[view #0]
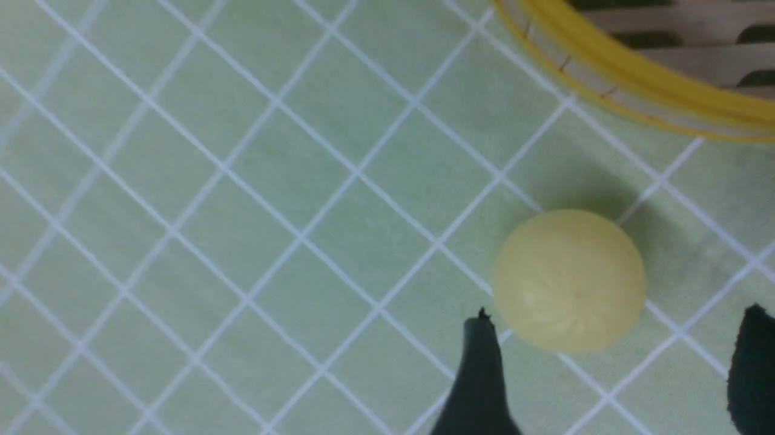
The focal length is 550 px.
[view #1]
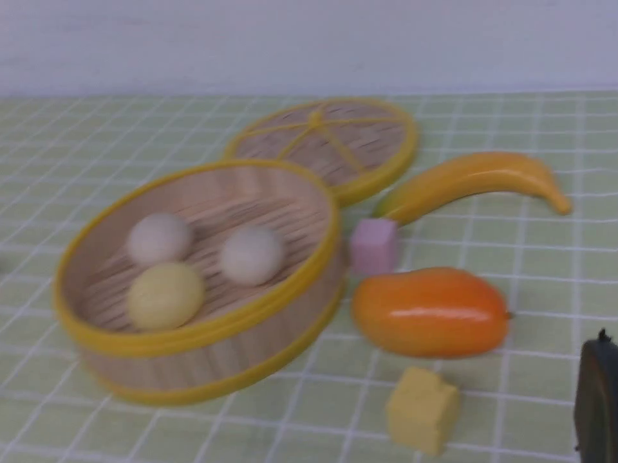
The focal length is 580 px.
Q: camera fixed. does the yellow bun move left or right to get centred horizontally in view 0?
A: left
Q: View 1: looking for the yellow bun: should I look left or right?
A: left
